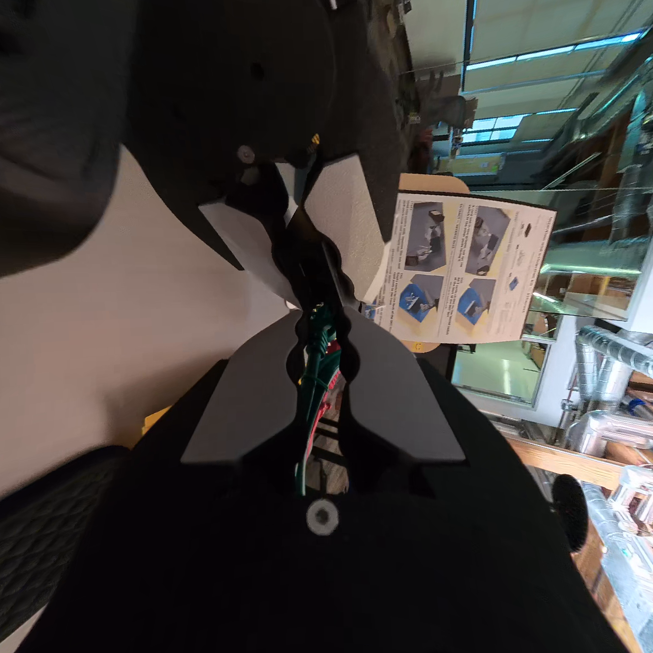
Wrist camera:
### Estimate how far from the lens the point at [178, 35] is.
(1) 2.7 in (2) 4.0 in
(1)

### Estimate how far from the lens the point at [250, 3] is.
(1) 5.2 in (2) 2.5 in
(2)

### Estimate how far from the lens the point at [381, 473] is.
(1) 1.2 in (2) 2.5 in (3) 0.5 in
(2)

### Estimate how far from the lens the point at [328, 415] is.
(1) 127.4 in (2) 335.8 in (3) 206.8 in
(1)

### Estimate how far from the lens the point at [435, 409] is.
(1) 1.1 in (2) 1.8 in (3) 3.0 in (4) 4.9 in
(3)

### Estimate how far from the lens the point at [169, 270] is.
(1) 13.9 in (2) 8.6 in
(1)

